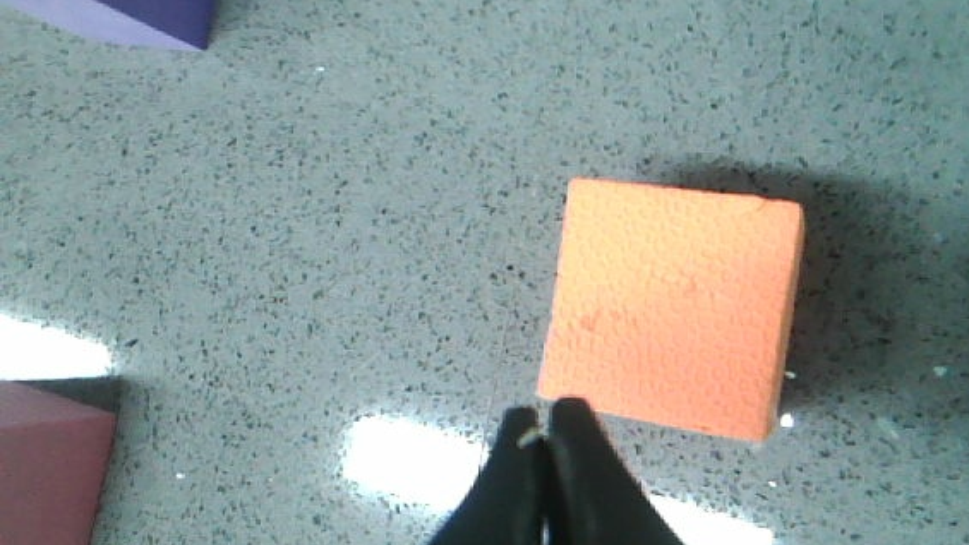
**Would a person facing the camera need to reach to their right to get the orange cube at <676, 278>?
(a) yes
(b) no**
b

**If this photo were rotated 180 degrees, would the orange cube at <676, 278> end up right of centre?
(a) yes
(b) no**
b

